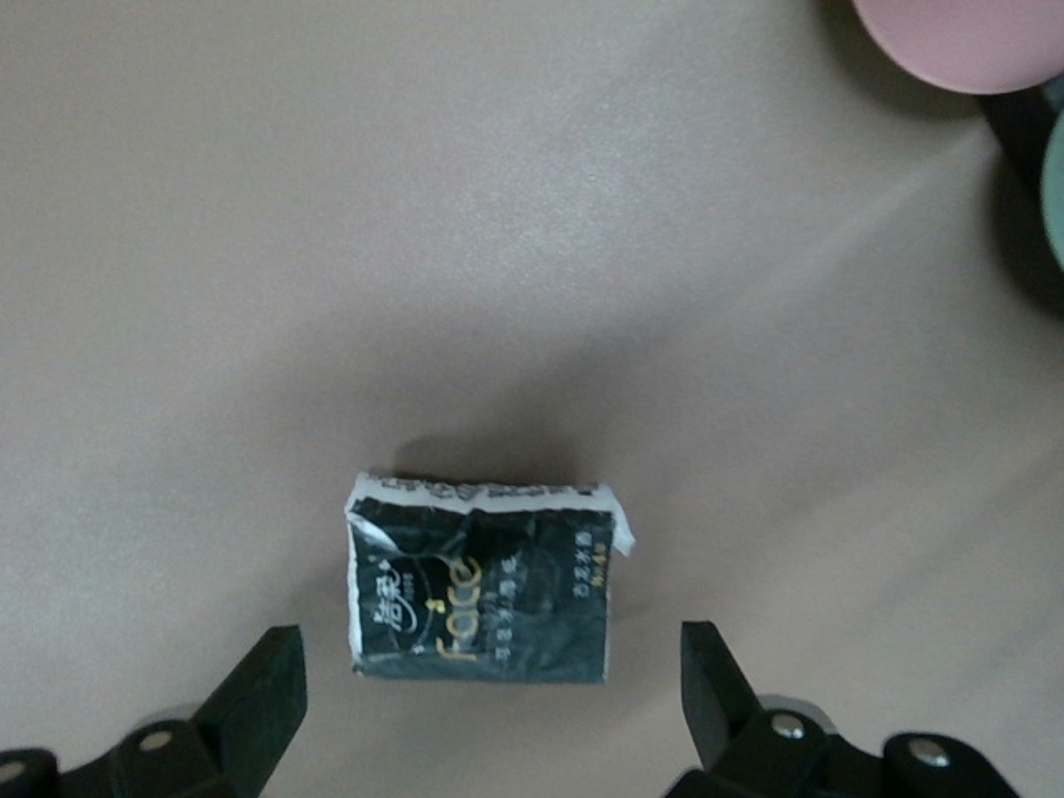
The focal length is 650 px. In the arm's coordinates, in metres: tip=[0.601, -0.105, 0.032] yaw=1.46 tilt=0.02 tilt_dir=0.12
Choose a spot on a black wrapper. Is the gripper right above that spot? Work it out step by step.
Black wrapper: pixel (481, 579)
Where the gripper would land: (496, 608)
Gap right in the picture: about -0.004 m
Gap up in the picture: about 0.009 m
Picture right, in the arm's axes = (cos(yaw), sin(yaw)) = (cos(1.46), sin(1.46)) = (0.111, 0.994)
Picture up, in the arm's axes = (-sin(yaw), cos(yaw)) = (-0.994, 0.111)
Move = gap right * picture right + gap up * picture up = -0.004 * (0.111, 0.994) + 0.009 * (-0.994, 0.111) = (-0.009, -0.003) m
Goal = tip + move = (0.601, -0.105) + (-0.009, -0.003) = (0.592, -0.108) m
Length of the move = sqrt((-0.009)^2 + (-0.003)^2) = 0.009 m
Lined up (within 0.02 m)? 0.009 < 0.02, so yes
